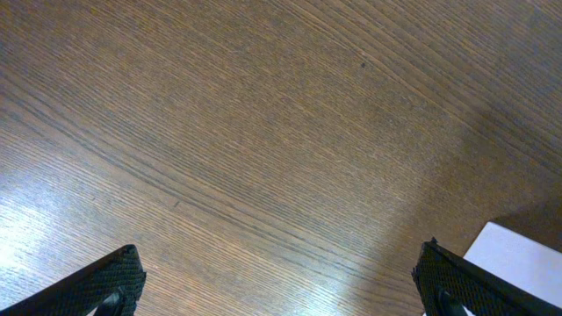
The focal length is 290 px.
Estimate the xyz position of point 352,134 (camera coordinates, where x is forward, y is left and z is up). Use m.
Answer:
(0.224, -0.056, 0.019)

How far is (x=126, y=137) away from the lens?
211mm

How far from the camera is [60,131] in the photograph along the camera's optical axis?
8.12 inches

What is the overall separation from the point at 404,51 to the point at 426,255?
0.583ft

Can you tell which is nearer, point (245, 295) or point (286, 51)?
point (286, 51)

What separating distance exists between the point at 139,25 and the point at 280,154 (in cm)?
13.7

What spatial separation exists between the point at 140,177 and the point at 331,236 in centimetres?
15.7

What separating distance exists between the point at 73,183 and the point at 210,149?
106 millimetres

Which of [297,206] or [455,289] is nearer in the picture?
[455,289]

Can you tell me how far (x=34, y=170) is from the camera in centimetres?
20.9

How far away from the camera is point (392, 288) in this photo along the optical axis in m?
0.247

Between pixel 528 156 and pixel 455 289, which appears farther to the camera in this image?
pixel 528 156

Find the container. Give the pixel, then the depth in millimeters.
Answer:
(520, 258), 207 millimeters

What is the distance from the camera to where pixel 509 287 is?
64 millimetres

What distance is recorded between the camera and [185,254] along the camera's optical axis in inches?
8.95

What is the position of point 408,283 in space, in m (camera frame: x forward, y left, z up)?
(0.247, -0.111, -0.109)

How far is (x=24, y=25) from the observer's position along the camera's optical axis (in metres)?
0.194

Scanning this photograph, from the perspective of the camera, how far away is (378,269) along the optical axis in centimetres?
24.3
